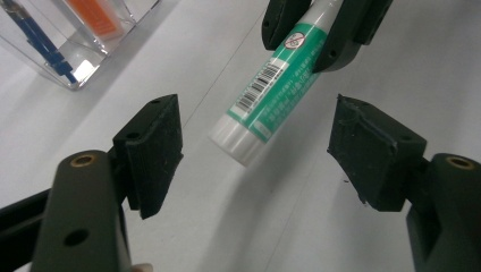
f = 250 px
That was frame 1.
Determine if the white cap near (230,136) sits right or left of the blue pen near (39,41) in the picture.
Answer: Right
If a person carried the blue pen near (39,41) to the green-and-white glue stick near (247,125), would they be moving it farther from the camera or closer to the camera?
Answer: Closer
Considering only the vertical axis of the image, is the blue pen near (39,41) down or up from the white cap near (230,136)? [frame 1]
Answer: Up
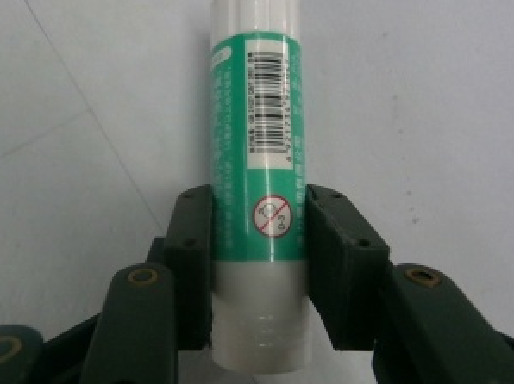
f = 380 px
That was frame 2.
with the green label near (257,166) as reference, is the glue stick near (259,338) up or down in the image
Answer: Down
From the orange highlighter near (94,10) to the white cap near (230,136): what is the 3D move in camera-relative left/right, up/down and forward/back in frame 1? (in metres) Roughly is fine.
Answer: Right: 0.11 meters, down: 0.10 meters, back: 0.08 meters
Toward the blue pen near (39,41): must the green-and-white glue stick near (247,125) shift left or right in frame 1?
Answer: Left
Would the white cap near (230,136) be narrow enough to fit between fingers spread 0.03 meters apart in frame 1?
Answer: Yes
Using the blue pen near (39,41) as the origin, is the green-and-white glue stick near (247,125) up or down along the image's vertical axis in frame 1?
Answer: Down
